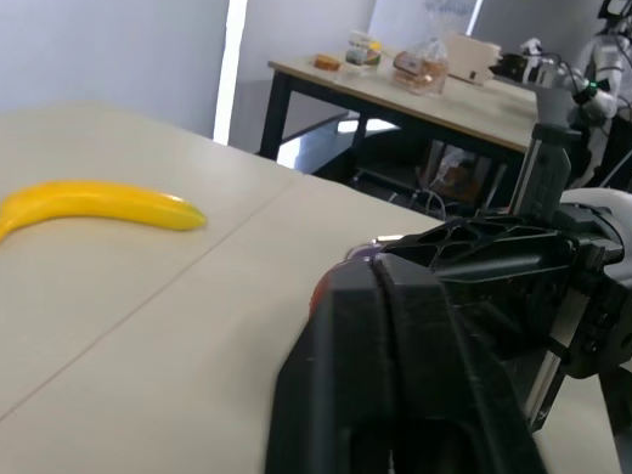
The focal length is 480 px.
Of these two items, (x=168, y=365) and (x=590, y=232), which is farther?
(x=168, y=365)

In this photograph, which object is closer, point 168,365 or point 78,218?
point 168,365

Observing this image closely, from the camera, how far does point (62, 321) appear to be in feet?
1.145

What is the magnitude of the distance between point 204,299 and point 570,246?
322 mm

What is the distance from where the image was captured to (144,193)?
480mm

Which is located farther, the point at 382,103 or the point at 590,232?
the point at 382,103

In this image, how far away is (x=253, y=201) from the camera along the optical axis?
0.588 meters

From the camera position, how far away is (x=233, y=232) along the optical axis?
51.0 centimetres

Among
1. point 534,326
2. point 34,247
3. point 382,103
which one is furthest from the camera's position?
point 382,103

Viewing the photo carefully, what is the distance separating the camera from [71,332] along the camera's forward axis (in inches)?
13.46

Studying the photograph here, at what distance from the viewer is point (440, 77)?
4.426 ft

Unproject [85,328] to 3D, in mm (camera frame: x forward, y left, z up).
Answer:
(348, 167, -67)

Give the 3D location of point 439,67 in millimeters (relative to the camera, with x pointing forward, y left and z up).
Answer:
(1330, -347, 477)

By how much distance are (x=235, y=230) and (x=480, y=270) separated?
0.418 meters

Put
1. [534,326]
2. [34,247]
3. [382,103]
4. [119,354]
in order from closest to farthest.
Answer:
[534,326], [119,354], [34,247], [382,103]

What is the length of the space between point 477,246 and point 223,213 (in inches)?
17.44

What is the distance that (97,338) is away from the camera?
343mm

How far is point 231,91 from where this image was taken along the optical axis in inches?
51.14

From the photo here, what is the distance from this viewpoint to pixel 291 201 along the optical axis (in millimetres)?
615

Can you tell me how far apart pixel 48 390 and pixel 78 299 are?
9.0 centimetres

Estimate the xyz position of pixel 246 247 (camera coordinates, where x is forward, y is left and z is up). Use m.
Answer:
(0.491, 0.071, -0.011)

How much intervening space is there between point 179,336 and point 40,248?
157 mm

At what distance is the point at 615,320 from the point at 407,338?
0.101 metres
